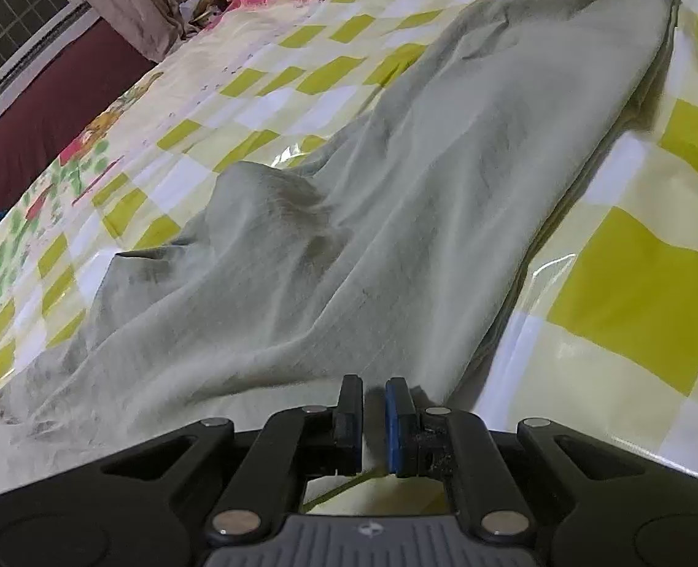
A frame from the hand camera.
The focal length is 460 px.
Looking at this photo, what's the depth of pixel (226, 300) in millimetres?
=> 208
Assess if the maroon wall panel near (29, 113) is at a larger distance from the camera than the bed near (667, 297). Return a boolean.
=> true
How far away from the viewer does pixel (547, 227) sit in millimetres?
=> 158
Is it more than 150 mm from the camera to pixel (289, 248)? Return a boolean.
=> true
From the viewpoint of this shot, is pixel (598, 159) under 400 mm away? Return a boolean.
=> true
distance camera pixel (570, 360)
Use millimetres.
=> 127
